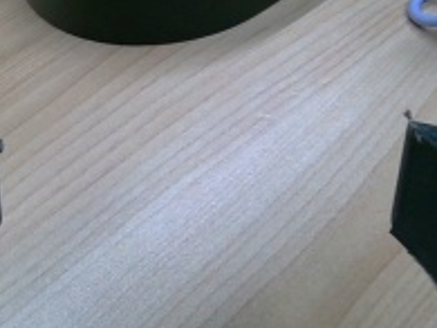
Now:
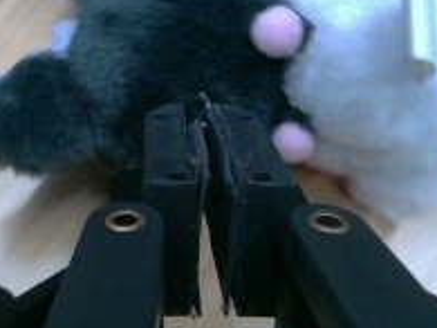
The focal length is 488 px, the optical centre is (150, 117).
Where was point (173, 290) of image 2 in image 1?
on the gripper
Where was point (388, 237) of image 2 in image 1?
out of view
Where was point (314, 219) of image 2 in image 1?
on the gripper
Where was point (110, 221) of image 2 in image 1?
on the gripper
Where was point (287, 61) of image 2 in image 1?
out of view
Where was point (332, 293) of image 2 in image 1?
on the gripper
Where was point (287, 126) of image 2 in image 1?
out of view
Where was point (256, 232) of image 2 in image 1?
on the gripper
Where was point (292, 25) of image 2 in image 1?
out of view
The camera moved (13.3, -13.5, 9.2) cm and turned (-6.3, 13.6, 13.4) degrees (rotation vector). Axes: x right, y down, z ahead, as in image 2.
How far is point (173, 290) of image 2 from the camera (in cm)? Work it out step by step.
Same point in image 1: it moves with the camera, so can't triangulate
Depth: about 7.2 cm
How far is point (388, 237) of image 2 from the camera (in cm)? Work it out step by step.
Same point in image 1: out of view, so can't triangulate
Depth: about 12.1 cm
